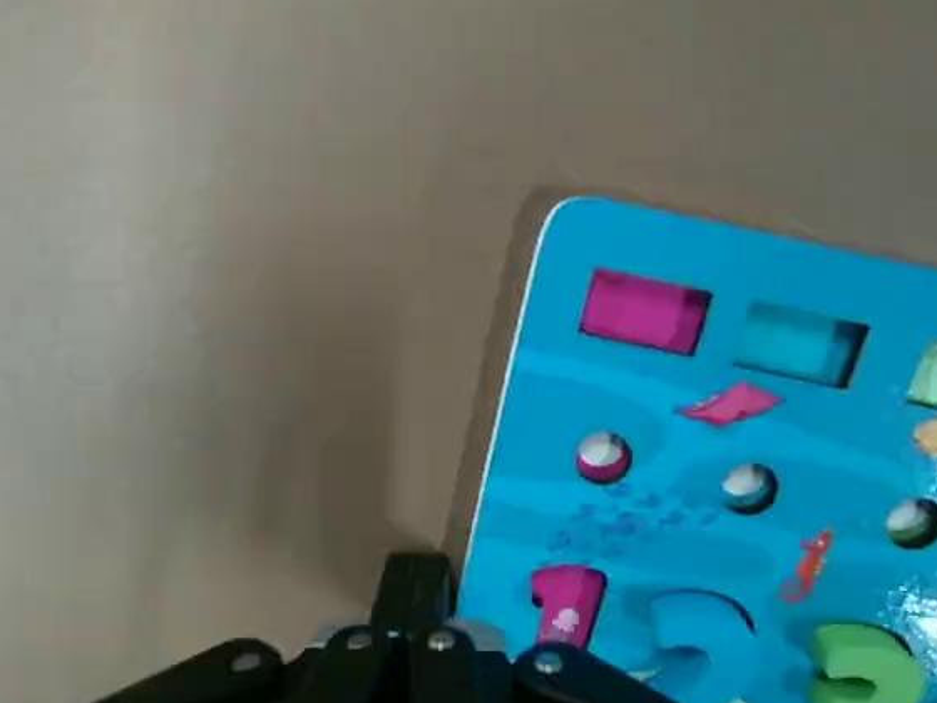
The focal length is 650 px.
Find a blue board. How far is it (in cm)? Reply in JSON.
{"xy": [865, 533], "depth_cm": 14.6}
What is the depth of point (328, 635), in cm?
12.3
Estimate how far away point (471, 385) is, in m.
0.148
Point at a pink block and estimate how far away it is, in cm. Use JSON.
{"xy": [631, 310], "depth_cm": 13.7}
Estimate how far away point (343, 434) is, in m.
0.152
